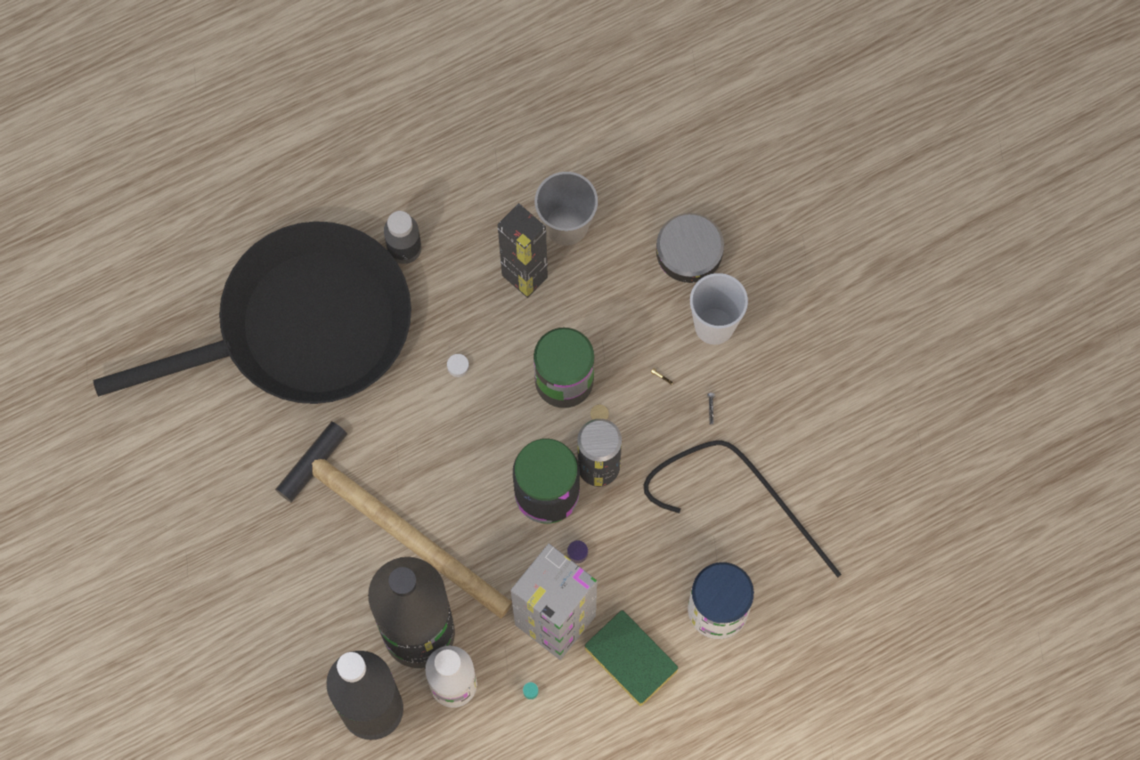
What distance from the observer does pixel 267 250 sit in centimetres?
318.8

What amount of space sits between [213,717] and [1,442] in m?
0.443

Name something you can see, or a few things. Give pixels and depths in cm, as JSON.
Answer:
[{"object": "box", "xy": [554, 602], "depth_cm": 287.2}, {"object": "sponge", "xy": [631, 658], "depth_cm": 304.5}]

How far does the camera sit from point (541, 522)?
3.110 metres

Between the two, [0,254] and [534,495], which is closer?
[534,495]

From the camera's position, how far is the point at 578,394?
311.3 centimetres

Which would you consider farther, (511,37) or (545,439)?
(511,37)

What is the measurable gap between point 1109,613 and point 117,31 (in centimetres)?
147.2

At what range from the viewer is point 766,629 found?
10.105ft

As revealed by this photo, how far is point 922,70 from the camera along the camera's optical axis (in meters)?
3.287

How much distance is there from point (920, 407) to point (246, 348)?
84.9 cm

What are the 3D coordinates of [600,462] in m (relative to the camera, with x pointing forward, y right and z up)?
(3.010, 0.037, -0.098)

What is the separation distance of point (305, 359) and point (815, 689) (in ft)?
2.476

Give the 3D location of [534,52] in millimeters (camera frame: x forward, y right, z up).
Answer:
(3295, -46, 427)

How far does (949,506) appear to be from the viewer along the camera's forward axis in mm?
3123

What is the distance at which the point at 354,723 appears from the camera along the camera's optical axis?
291.8 cm

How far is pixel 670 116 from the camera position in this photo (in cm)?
327.0
